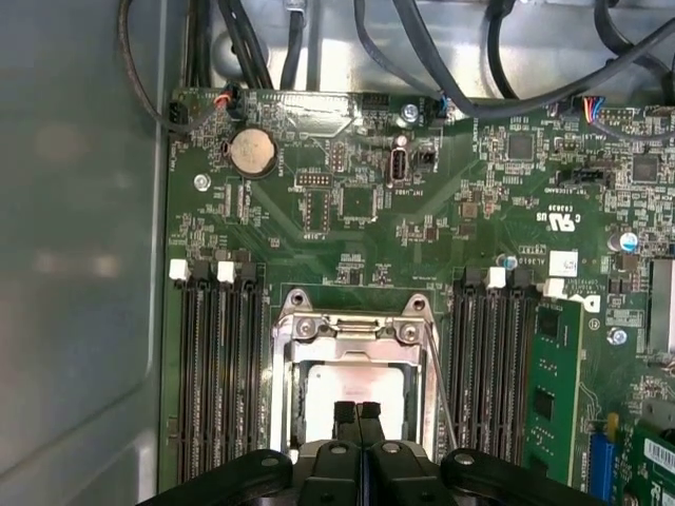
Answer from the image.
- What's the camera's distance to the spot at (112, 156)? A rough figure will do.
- 15 centimetres
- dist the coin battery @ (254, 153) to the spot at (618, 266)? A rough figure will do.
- 17 centimetres
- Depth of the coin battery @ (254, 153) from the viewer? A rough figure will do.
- 19 centimetres
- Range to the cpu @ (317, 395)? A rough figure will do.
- 19 centimetres
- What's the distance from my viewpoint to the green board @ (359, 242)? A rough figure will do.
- 19 centimetres
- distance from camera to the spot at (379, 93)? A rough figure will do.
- 19 centimetres
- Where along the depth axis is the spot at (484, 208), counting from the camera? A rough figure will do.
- 19 centimetres
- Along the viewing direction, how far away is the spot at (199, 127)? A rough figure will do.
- 19 centimetres
